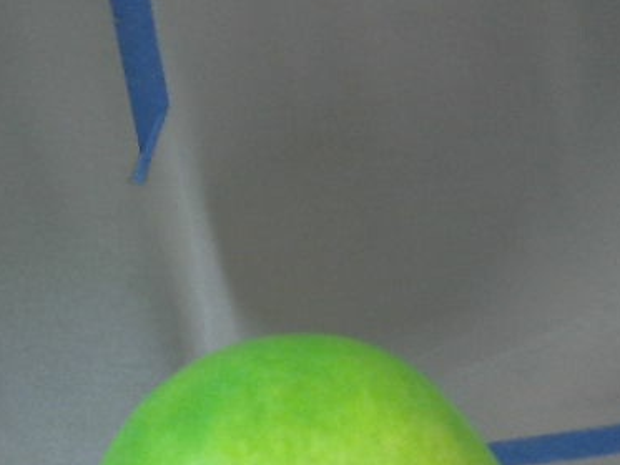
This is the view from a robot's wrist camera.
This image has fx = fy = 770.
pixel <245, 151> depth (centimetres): 23
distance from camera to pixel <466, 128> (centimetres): 23
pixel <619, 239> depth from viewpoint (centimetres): 24
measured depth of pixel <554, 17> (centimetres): 22
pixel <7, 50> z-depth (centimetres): 21
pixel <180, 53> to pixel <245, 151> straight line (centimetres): 3
